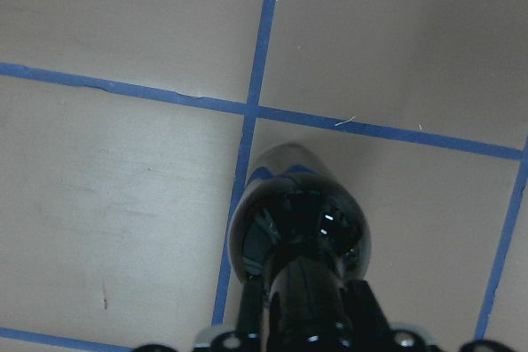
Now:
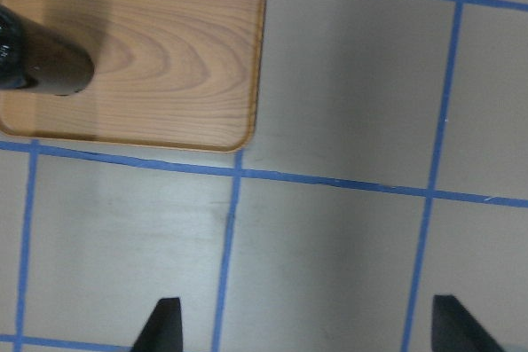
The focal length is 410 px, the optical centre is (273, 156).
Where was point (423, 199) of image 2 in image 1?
[241, 118]
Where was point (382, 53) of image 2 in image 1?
out of view
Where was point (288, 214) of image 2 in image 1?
[42, 129]
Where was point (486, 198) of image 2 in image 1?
[338, 122]
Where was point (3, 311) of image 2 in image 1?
out of view
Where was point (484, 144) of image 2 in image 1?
[337, 39]
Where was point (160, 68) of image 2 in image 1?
out of view
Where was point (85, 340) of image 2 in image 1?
out of view
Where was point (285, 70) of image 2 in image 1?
out of view
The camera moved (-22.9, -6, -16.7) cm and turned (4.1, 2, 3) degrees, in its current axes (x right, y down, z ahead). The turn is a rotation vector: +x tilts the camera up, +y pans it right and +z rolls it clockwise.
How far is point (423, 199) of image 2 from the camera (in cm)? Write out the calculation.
In image 1: (241, 118)
Lens distortion: small
Without the rotation = (241, 118) rotated by (-4.1, -2, -3) degrees = (226, 149)
Shift in x = 226 - 423 = -197 px
Pixels from centre = 226 - 273 = -47 px
Depth = (focal length * move right - pixels from centre * move ahead) / shift = (410 * (-22.9) - (-47) * (-16.7)) / (-197) = (-9389 - 784.9) / (-197) = -10173.9 / (-197) = 51.6 cm
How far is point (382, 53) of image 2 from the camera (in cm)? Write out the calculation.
In image 1: out of view, so can't triangulate
Depth ~ 49.9 cm
